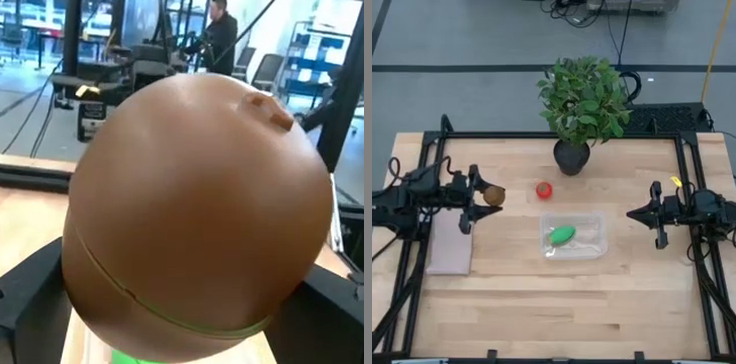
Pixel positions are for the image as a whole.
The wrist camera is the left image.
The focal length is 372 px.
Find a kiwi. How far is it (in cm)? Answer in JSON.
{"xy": [200, 213], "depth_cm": 6.6}
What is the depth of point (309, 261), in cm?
7.3
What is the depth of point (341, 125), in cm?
67.3
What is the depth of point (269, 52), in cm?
503.3
